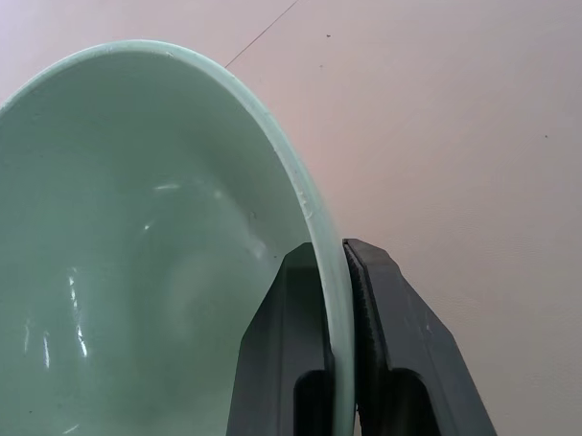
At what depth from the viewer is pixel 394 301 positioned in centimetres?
6.4

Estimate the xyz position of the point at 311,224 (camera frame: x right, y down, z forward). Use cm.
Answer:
(0.4, 0.1, 6.9)

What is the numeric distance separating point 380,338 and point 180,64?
0.213 feet

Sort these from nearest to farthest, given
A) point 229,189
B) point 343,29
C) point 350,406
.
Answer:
point 350,406 → point 229,189 → point 343,29

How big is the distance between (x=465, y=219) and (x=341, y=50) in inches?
4.08

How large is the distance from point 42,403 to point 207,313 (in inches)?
2.63

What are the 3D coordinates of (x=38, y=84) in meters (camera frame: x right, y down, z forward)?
(-0.069, -0.037, 0.104)

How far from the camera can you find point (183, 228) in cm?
13.0

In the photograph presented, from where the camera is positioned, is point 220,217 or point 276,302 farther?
point 220,217

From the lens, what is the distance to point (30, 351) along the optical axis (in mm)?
133

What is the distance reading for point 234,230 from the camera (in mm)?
122

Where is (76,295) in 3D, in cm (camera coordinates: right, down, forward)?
(-7.9, 2.9, 13.9)

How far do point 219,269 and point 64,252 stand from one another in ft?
0.200

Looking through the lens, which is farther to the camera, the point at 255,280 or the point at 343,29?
the point at 343,29

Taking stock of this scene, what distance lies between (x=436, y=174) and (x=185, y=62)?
0.092m

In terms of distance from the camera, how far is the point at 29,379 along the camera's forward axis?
13.1 cm

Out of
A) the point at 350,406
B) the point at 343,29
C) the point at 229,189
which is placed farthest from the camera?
the point at 343,29

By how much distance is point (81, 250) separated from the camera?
0.139 m

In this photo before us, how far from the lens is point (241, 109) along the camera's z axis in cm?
7.6

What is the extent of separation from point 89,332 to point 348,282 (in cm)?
11.2

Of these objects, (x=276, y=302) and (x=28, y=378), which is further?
(x=28, y=378)

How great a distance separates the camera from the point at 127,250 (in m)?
0.139

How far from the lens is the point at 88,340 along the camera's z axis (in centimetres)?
13.7
